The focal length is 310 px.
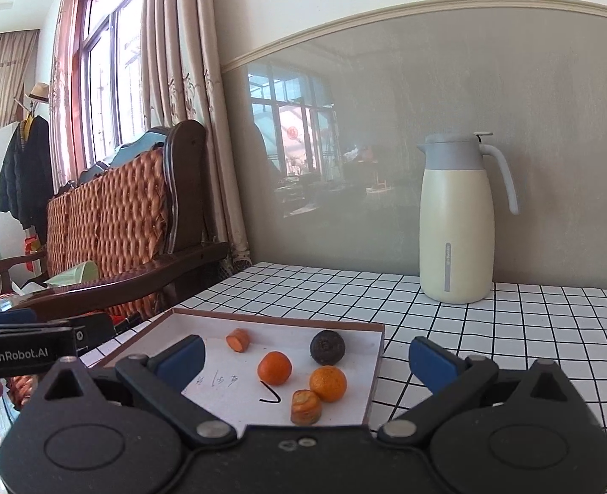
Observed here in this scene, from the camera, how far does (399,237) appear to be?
642 millimetres

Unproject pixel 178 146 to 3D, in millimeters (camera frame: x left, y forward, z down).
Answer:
(311, 723, -254)

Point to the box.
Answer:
(375, 366)

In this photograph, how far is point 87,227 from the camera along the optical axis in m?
1.066

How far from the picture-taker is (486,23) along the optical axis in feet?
1.366

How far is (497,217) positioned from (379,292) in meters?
0.271

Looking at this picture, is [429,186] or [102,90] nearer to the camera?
[429,186]

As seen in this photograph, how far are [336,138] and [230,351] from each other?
0.485 m

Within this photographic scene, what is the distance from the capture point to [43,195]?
1622mm

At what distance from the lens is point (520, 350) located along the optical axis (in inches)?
12.69

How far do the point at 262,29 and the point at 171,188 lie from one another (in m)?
0.486

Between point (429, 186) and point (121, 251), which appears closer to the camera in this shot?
point (429, 186)

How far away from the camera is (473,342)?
0.366m

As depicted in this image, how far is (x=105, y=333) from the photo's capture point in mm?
168

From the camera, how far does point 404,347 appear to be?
0.387 meters

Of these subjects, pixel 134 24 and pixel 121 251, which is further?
pixel 134 24

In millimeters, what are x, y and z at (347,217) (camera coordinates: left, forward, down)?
(-97, 698, -66)

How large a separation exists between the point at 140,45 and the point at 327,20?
0.648 metres
